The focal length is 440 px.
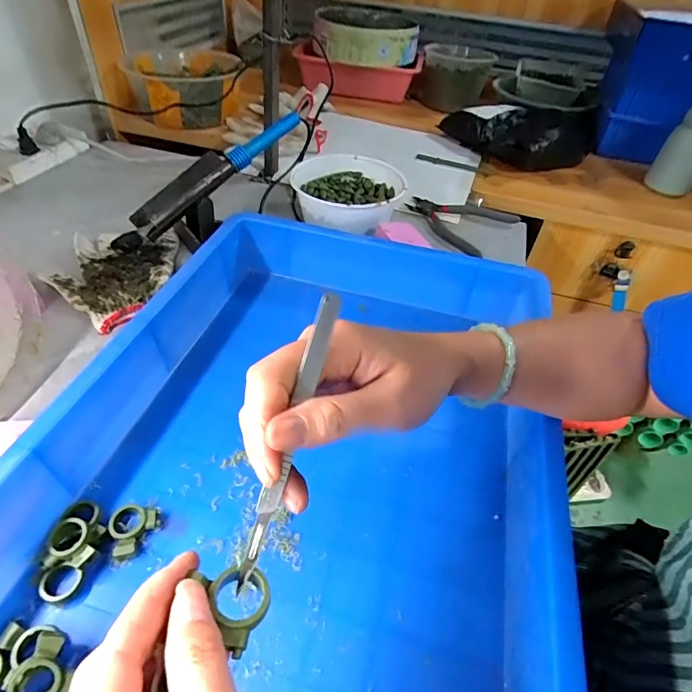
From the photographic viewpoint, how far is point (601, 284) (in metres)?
0.839

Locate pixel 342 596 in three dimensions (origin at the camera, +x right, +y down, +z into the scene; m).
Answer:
(-0.003, 0.177, 0.310)

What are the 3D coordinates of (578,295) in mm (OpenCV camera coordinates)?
(466, -102, 879)

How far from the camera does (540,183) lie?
82.9cm

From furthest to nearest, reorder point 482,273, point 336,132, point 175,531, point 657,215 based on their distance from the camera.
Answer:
point 336,132
point 657,215
point 482,273
point 175,531

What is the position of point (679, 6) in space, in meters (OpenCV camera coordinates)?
(0.733, -0.746, 0.965)

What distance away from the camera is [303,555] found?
1.070ft

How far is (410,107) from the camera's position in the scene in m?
1.148

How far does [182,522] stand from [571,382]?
0.303m

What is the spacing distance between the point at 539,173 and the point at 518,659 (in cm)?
84.0

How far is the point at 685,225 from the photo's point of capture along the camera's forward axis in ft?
2.486

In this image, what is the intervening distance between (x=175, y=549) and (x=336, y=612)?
0.414 ft

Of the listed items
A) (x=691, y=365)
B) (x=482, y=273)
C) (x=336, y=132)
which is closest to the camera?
(x=691, y=365)

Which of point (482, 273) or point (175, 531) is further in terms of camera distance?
point (482, 273)

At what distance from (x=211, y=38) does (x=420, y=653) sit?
1.481 meters

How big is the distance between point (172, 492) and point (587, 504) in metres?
1.188

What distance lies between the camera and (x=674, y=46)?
0.758 m

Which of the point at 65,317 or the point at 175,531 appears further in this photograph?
the point at 65,317

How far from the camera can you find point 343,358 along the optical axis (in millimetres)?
204

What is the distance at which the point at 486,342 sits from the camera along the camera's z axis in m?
0.283

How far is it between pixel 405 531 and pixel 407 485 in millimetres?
37

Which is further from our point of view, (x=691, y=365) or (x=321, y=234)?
(x=321, y=234)

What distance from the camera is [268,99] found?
718 millimetres
